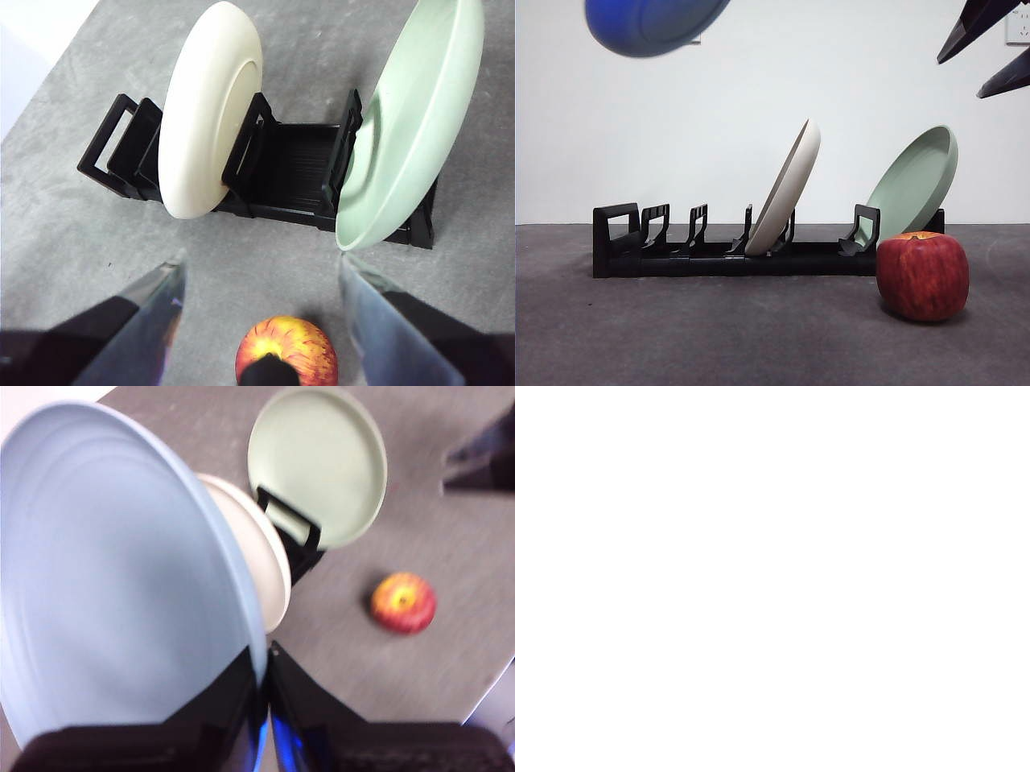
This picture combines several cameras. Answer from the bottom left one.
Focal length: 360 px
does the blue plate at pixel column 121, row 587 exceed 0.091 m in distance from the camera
yep
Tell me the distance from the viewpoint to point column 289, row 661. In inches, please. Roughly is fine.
4 in
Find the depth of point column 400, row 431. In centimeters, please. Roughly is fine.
59 cm
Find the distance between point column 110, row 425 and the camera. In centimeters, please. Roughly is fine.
15 cm
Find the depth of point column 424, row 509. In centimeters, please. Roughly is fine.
53 cm
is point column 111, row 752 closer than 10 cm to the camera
yep
